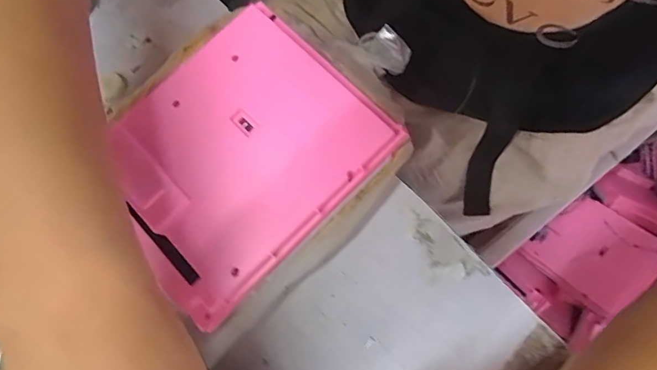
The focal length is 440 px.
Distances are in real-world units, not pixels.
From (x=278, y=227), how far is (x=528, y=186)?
27.3 centimetres

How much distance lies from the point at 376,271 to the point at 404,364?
2.29 inches

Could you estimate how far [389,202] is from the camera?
304 millimetres

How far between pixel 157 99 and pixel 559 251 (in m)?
0.649

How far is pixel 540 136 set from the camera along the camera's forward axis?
1.283ft

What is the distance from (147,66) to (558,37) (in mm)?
268

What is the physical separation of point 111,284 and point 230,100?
13.6 cm

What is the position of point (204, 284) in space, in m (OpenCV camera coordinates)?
(-0.066, 0.052, 0.231)

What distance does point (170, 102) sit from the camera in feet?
0.830

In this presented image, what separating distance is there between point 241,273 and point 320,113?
0.100 metres

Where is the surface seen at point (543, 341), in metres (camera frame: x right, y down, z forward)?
(0.133, 0.098, 0.295)

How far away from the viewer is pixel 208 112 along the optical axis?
251 millimetres

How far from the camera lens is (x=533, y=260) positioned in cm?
71.2

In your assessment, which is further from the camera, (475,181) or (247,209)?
(475,181)

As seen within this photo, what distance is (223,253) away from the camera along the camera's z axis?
23.4 cm

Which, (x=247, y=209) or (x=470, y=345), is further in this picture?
(x=470, y=345)

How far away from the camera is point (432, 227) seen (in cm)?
30.4

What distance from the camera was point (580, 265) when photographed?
2.232 ft

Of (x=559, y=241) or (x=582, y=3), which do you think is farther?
(x=559, y=241)

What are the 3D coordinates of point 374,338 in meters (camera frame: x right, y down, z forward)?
(0.028, 0.097, 0.287)

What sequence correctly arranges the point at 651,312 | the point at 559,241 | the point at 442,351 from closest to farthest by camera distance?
the point at 651,312 → the point at 442,351 → the point at 559,241

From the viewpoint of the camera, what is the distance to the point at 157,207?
0.225 metres

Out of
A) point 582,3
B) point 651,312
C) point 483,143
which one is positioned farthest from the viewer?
point 483,143
